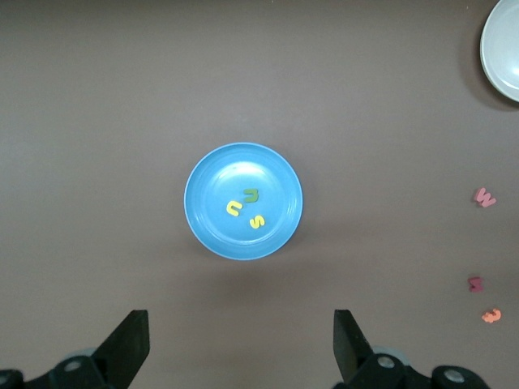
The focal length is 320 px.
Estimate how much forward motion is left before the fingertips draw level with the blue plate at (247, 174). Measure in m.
About 0.382 m

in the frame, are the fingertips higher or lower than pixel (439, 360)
Higher

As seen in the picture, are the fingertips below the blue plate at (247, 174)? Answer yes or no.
Yes

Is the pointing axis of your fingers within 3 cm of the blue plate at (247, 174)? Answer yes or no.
No

